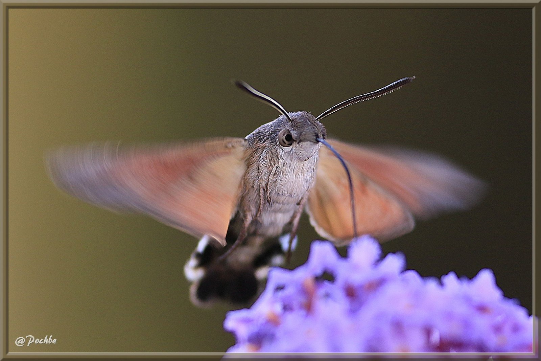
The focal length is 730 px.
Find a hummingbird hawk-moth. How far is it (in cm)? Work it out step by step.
Position in the image: (264, 190)
Opposite edges: (60, 187), (482, 187)
Size in pixels = 482 − 60 = 422 px
Actual size ≈ 4.4 cm
Distance from the camera = focal length × actual size ÷ size in pixels = 730 × 4.4 ÷ 422 = 7.6 cm
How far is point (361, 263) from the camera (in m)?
0.067
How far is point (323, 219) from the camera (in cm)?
8.3
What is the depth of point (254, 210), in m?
0.078
